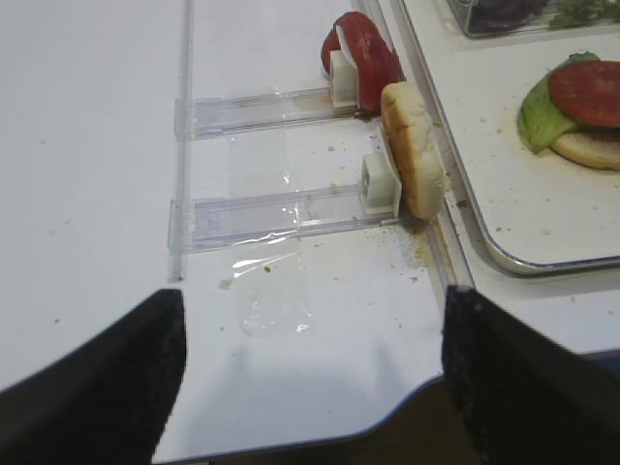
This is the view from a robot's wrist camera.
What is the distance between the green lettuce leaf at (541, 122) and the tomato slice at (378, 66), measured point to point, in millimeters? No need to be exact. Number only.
123
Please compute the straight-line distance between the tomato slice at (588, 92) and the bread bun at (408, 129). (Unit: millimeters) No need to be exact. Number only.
167
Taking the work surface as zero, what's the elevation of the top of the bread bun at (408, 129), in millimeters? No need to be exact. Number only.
91
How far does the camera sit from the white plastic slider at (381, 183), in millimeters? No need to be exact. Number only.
294
